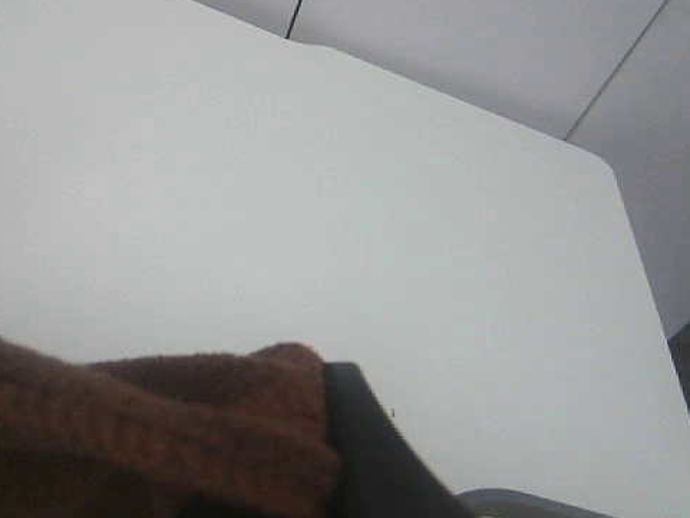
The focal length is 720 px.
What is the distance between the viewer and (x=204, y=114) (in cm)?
57.2

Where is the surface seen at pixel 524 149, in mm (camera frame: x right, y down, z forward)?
(177, -108, 718)

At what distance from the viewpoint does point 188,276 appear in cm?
45.3

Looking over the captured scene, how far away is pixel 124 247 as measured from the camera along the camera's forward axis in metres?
0.45

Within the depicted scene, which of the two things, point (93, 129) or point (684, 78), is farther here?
point (684, 78)

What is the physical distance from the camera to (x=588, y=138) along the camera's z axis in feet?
2.58

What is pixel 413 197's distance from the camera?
59.9 centimetres

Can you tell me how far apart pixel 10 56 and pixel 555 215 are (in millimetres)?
476

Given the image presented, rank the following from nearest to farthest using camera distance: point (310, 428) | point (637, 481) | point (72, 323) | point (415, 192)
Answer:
point (310, 428), point (72, 323), point (637, 481), point (415, 192)

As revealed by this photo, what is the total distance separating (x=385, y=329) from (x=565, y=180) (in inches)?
12.41

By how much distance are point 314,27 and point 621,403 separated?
1.495 feet

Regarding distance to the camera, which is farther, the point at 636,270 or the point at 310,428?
the point at 636,270

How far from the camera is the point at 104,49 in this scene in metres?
0.58

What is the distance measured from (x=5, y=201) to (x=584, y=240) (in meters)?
0.47

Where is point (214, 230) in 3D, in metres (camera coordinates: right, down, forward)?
(-0.090, -0.020, 0.489)

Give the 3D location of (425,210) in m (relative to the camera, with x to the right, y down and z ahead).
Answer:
(0.066, -0.040, 0.592)

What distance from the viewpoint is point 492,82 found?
749 mm

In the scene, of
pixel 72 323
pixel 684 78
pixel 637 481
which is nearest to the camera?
pixel 72 323

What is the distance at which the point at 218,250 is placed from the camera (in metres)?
0.48

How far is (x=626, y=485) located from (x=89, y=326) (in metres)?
0.35

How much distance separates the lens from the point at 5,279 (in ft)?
1.33

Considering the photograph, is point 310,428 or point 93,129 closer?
point 310,428

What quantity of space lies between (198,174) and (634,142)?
49.8cm
